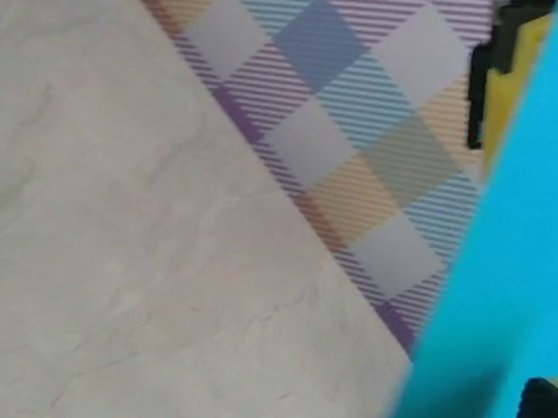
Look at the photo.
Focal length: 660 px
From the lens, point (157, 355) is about 0.49 meters away.
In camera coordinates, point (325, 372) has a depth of 0.64 meters.
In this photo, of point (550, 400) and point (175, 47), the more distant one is point (175, 47).
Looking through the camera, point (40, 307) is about 0.44 meters away.
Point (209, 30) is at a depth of 0.83 meters.
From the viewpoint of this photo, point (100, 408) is 0.43 meters away.
